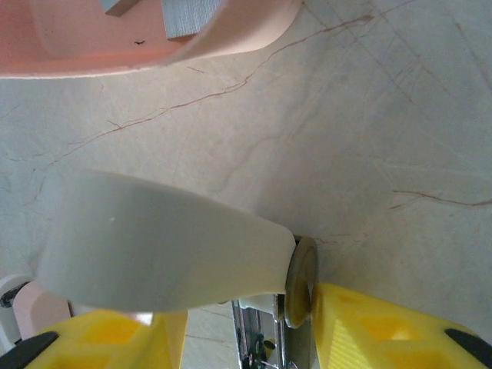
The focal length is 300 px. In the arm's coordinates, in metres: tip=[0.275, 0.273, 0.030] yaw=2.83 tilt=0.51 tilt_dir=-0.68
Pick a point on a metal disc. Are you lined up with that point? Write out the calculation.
Metal disc: at (301, 280)
Spot straight below the gripper: (247, 299)
Error right in the image ~ 0.017 m
Error up in the image ~ 0.012 m
Image right, in the arm's axes = (cos(yaw), sin(yaw)) = (cos(2.83), sin(2.83)) = (-0.952, 0.307)
Image up, in the arm's axes = (-sin(yaw), cos(yaw)) = (-0.307, -0.952)
Move = error right * image right + error up * image up = 0.017 * (-0.952, 0.307) + 0.012 * (-0.307, -0.952) = (-0.020, -0.006) m
Target = tip + move = (0.275, 0.273) + (-0.020, -0.006) = (0.255, 0.267) m
Length of the move = sqrt((-0.020)**2 + (-0.006)**2) = 0.021 m
Lined up (within 0.02 m)? 0.021 >= 0.02, so no
